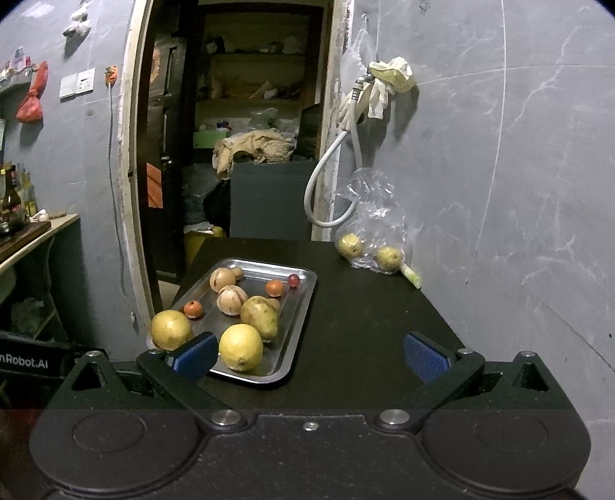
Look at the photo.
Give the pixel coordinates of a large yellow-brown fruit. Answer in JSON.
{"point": [170, 329]}

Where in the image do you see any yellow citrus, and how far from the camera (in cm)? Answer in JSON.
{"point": [240, 346], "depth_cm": 31.5}

